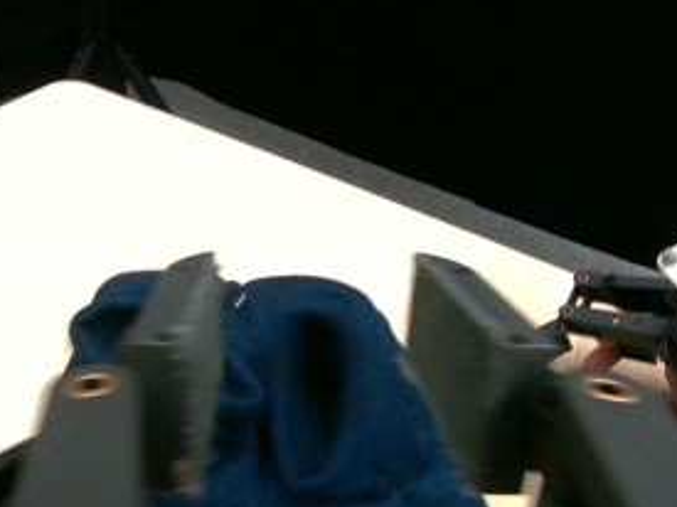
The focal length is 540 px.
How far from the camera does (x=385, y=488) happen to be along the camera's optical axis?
0.740ft

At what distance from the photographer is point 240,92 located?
1419 mm

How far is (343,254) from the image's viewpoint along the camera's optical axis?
0.379m

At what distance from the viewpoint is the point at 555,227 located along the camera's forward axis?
1245 millimetres

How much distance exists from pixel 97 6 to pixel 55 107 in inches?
41.47

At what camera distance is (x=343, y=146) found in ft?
4.507

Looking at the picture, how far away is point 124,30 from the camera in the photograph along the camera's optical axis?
55.94 inches

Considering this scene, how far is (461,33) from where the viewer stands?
109.9 cm

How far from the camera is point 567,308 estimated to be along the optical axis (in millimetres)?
316

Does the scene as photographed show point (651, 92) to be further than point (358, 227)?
Yes

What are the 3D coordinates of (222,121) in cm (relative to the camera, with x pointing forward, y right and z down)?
(162.3, -35.9, -40.6)

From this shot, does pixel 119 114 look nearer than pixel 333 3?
Yes

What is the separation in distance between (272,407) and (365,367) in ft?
0.136

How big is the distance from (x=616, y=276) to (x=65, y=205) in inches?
13.49

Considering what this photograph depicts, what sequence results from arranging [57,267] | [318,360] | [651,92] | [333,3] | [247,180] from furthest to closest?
[333,3] → [651,92] → [247,180] → [57,267] → [318,360]

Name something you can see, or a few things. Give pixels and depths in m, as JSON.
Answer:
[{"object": "garment", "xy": [301, 422], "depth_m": 0.215}]

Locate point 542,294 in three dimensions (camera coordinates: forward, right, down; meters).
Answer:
(0.394, 0.141, 0.029)

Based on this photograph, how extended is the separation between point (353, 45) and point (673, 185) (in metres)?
0.692
